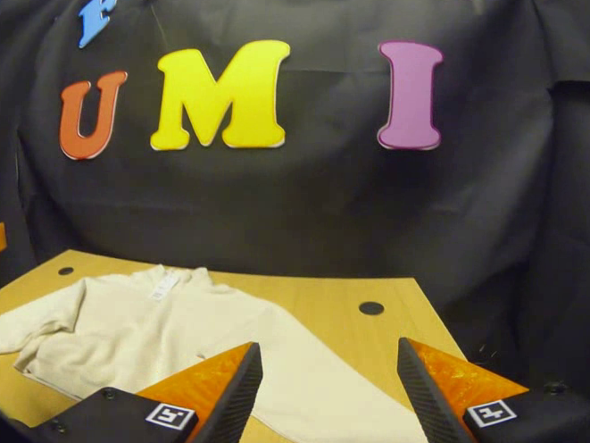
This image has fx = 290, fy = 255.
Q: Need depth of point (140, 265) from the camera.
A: Approx. 29.8 inches
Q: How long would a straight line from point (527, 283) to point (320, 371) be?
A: Approx. 25.4 inches
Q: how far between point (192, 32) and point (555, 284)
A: Approx. 48.3 inches
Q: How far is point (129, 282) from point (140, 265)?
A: Approx. 5.9 inches
